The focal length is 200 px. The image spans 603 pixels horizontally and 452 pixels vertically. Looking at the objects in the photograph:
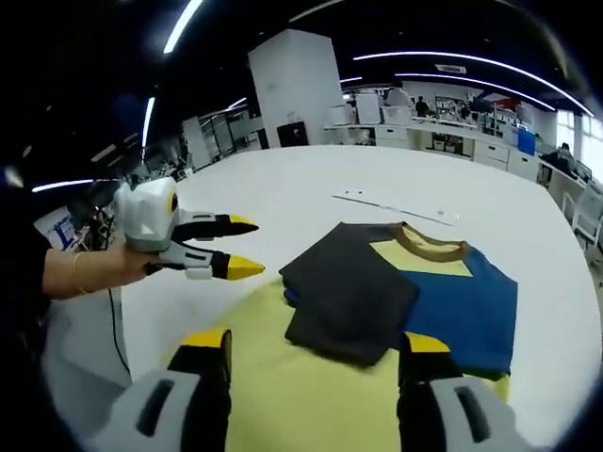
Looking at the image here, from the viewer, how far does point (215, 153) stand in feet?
16.971

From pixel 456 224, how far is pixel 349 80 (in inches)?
241.62

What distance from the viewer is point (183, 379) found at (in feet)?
0.169

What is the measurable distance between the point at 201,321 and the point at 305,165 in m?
0.713

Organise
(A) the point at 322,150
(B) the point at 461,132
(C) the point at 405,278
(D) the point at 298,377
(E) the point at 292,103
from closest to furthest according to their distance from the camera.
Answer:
1. (D) the point at 298,377
2. (C) the point at 405,278
3. (A) the point at 322,150
4. (B) the point at 461,132
5. (E) the point at 292,103

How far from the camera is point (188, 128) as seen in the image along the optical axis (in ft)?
14.097

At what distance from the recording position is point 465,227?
29.8 centimetres

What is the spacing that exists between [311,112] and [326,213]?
2.757 meters

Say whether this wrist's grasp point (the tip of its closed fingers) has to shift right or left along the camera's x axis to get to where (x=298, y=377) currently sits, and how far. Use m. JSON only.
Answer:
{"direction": "left", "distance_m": 0.024}

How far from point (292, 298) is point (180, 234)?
17.3 cm

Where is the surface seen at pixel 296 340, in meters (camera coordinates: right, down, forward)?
(-0.015, 0.107, 0.197)

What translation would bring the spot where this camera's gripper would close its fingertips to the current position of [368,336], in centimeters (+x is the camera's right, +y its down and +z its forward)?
(5.0, 4.4, 5.7)

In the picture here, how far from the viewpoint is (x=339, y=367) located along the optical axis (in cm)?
16.8

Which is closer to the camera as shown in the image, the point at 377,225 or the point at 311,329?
the point at 311,329

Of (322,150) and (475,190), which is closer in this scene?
(475,190)

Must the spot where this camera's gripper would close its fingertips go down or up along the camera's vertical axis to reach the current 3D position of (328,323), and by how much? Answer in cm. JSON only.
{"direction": "down", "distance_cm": 3.6}

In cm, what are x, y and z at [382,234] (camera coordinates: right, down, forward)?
(12.2, -1.2, 32.1)

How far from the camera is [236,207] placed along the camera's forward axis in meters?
0.554

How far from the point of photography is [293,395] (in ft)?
0.493

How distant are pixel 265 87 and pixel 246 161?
2.305 m

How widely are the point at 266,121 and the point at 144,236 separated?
3393 millimetres

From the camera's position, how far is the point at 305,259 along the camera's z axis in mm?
304

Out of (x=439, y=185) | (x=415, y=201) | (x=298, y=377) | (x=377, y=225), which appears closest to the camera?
(x=298, y=377)

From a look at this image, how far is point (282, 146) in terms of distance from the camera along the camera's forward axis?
2.628 m

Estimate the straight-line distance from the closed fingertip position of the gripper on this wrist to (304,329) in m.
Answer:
0.089

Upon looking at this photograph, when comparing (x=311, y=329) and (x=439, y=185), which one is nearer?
(x=311, y=329)

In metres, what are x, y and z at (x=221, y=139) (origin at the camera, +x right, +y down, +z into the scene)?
(-2.722, -3.143, 5.092)
